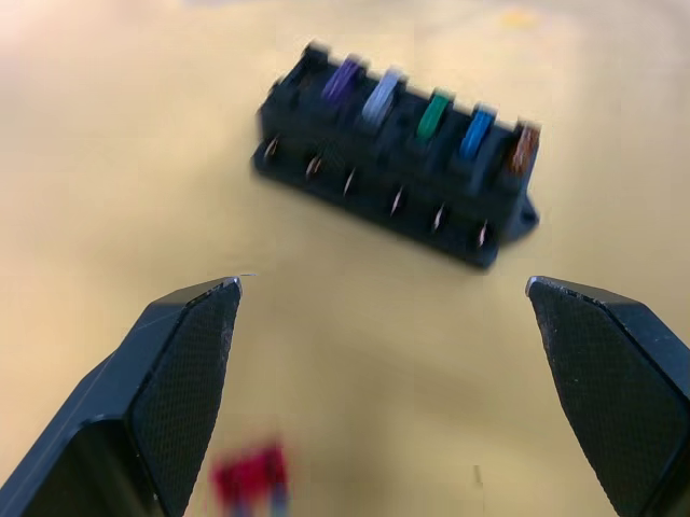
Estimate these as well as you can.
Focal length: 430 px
Which is farther from the spot the photo was taken from, the spot at x=603, y=335 or the spot at x=330, y=93?
A. the spot at x=603, y=335
B. the spot at x=330, y=93
B

What's the length of the vector from the spot at x=219, y=502 to the spot at x=603, y=335?
A. 10 cm
B. 21 cm
A

What's the camera's distance to the spot at x=219, y=502?
A. 11 cm
B. 6 cm
C. 20 cm
D. 37 cm
A

